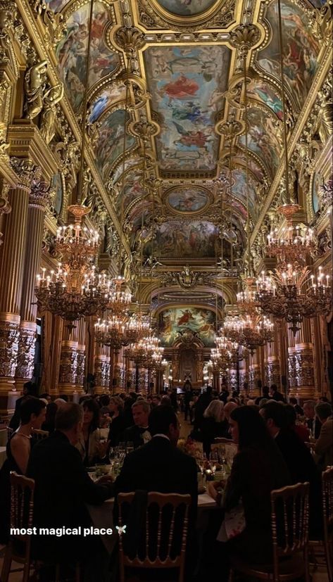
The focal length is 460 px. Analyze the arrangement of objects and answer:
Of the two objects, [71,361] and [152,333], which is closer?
[71,361]

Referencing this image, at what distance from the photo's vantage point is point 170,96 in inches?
627

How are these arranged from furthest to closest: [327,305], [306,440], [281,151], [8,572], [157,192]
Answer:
[157,192] → [281,151] → [327,305] → [306,440] → [8,572]

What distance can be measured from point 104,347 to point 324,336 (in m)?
9.54

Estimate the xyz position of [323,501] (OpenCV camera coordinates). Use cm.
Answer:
(119, 160, 346)

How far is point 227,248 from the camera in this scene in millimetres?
28938

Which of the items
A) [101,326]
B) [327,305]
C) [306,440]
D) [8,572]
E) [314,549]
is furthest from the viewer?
[101,326]

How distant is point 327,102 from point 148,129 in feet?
28.0

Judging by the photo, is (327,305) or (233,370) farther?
(233,370)

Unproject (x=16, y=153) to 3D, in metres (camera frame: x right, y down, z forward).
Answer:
(-3.23, -2.96, 9.80)

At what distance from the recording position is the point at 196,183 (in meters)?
21.8

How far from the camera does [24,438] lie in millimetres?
3744

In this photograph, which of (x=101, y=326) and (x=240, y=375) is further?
(x=240, y=375)

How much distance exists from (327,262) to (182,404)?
77.2 feet

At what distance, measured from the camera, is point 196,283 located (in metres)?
29.1

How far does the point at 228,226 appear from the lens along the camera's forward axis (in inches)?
1047

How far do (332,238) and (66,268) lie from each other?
16.5ft

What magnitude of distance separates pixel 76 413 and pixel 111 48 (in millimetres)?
12641

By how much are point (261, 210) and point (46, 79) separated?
11.6 m

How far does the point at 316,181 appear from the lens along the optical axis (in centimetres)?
1261

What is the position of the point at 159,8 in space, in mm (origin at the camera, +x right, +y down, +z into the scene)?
(-188, -7549, 12148)

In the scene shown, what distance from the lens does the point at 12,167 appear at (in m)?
9.45

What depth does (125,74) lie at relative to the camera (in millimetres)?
14234
